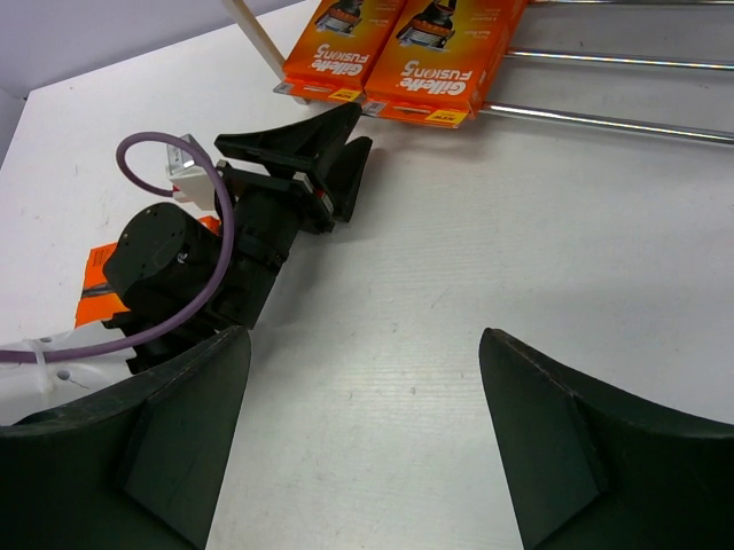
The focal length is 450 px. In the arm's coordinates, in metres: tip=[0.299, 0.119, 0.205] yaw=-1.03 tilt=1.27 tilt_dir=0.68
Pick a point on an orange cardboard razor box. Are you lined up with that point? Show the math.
Orange cardboard razor box: at (437, 68)
Spot straight below the gripper: (475, 395)
Gap right in the image ≈ 0.001 m
Gap up in the image ≈ 0.257 m
Image right, in the arm's axes = (cos(yaw), sin(yaw)) = (cos(-1.03), sin(-1.03)) = (0.515, -0.857)
Image up, in the arm's axes = (-sin(yaw), cos(yaw)) = (0.857, 0.515)
Move = gap right · image right + gap up · image up = 0.001 · (0.515, -0.857) + 0.257 · (0.857, 0.515) = (0.221, 0.131) m
Goal = tip + move = (0.299, 0.119) + (0.221, 0.131) = (0.520, 0.250) m
Distance to move = √(0.221² + 0.131²) = 0.257 m
Lined up (within 0.02 m)? 0.257 ≥ 0.02, so no
